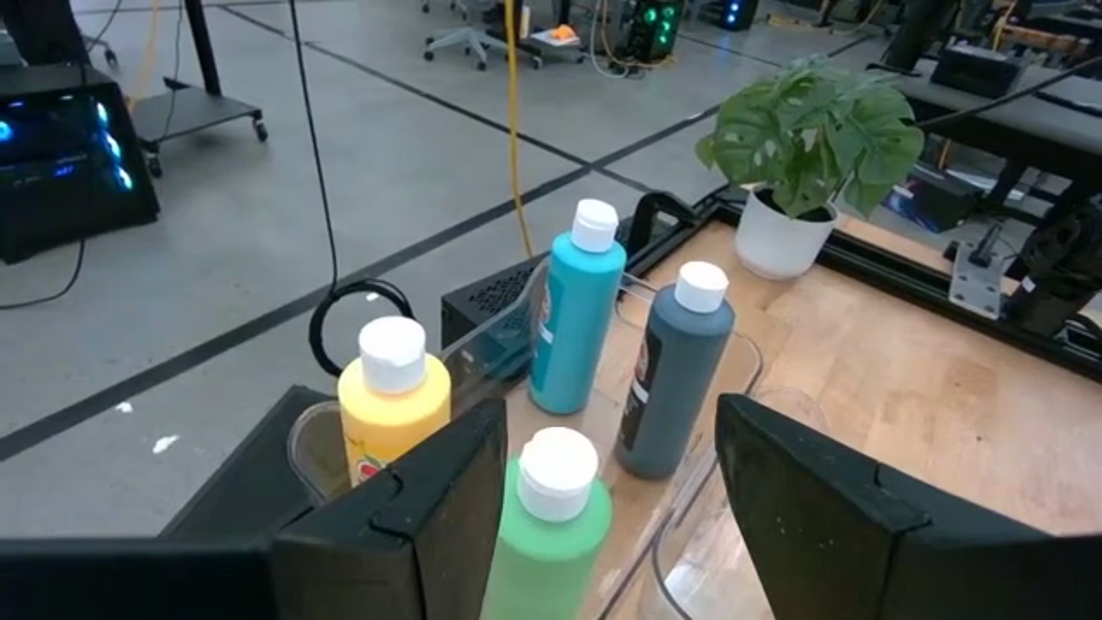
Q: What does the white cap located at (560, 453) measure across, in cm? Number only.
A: 2.5
